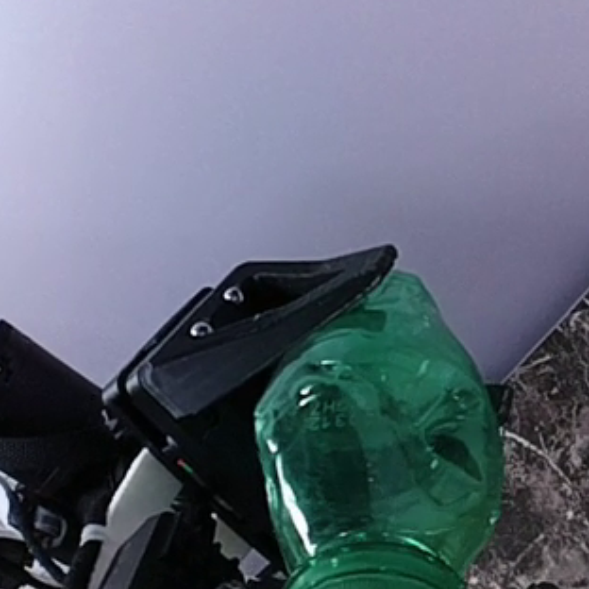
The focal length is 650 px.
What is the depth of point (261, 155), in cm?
56.2
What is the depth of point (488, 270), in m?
0.672
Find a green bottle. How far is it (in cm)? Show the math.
Position in the image: (376, 418)
Endpoints: (274, 517), (498, 493)
Apparent size = √((498 - 274)² + (517 - 493)²) = 225 px
Physical size ≈ 4.6 cm
Depth = focal length × physical size / apparent size = 650 × 4.6 / 225 = 13.3 cm
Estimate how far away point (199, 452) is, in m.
0.189
